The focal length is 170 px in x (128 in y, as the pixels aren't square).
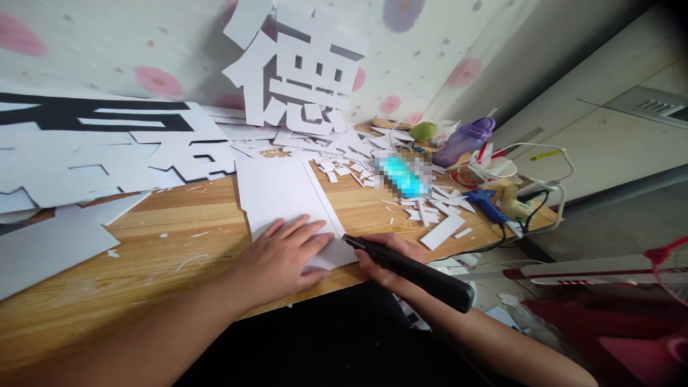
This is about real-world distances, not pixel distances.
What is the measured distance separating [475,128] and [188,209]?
0.62m

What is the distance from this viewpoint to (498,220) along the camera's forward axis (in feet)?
1.22

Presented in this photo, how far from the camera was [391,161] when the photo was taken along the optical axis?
438mm

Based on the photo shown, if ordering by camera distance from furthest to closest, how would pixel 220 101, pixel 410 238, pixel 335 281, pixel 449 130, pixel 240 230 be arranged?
pixel 449 130 > pixel 220 101 > pixel 410 238 > pixel 240 230 > pixel 335 281

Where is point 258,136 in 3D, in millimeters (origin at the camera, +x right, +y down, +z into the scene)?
(-216, -187, 426)

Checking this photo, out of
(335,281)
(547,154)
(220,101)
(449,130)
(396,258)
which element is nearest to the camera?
(396,258)

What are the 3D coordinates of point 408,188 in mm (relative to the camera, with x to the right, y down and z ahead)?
(142, -8, 367)

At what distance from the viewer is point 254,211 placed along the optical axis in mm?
276

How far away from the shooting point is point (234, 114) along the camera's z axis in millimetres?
422

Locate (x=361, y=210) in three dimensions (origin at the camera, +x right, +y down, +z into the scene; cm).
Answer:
(3.4, 4.9, 32.8)

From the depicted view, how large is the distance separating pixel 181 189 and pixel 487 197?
634 mm

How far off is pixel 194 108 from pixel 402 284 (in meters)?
0.60

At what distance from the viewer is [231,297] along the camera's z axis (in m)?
0.16

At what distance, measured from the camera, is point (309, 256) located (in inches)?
8.38

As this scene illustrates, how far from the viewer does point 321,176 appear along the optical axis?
37.3 cm

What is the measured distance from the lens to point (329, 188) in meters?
0.35

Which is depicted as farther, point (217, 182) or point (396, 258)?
point (217, 182)

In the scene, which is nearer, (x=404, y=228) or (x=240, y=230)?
(x=240, y=230)

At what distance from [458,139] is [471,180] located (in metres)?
0.14

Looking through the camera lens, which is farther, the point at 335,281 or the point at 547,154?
the point at 547,154

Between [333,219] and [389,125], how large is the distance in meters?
0.52

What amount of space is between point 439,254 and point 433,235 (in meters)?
0.04

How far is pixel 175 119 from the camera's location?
356 millimetres
